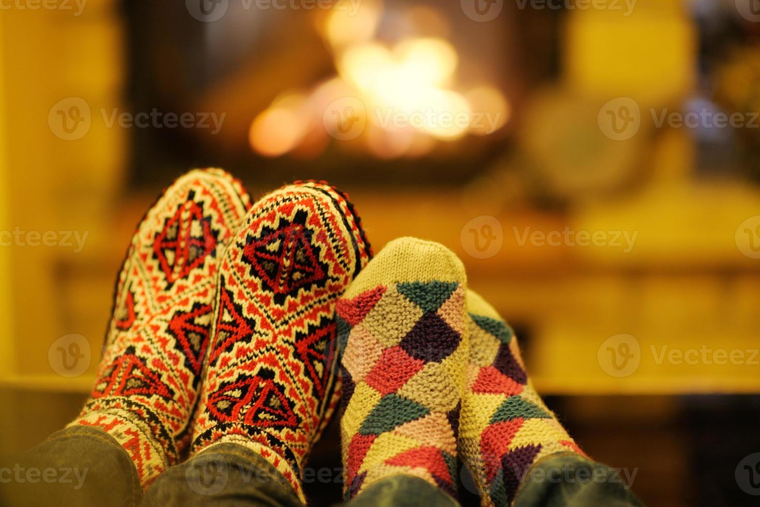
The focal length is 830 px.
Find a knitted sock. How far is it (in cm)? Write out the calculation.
Location: (279, 325)
Endpoints: (255, 451), (312, 184)
Size in pixels = √((312 - 255)² + (451 - 184)²) = 273 px
Real size ≈ 23.4 cm
Distance = focal length · real size / size in pixels = 830 · 23.4 / 273 = 71.1 cm
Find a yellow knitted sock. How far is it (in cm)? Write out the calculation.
Location: (402, 366)
Endpoints: (395, 473), (411, 238)
Size in pixels = √((411 - 395)² + (473 - 238)²) = 236 px
Real size ≈ 19.1 cm
Distance = focal length · real size / size in pixels = 830 · 19.1 / 236 = 67.2 cm
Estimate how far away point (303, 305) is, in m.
0.731
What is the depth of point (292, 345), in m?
0.718
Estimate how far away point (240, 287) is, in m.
0.725
